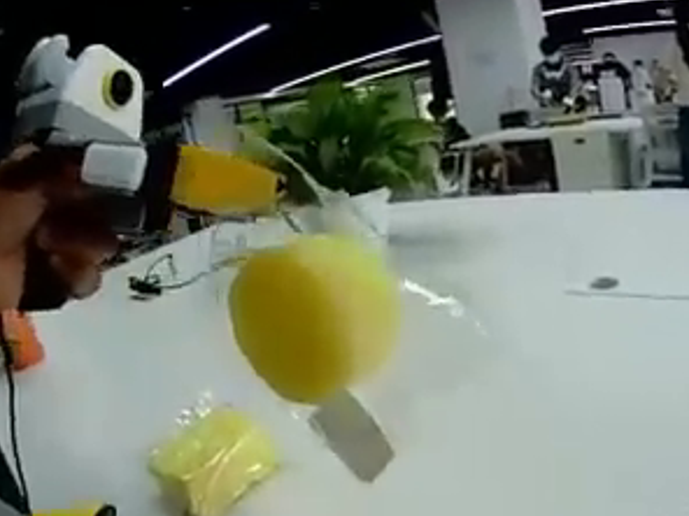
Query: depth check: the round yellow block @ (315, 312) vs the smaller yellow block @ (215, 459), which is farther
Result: the smaller yellow block
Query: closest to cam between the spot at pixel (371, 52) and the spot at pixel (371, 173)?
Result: the spot at pixel (371, 173)
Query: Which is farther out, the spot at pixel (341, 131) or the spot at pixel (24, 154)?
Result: the spot at pixel (341, 131)
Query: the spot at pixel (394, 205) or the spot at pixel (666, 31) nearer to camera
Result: the spot at pixel (394, 205)
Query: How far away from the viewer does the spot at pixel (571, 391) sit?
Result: 14.4 in
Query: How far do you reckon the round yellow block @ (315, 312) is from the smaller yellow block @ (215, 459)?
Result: 8.0 in
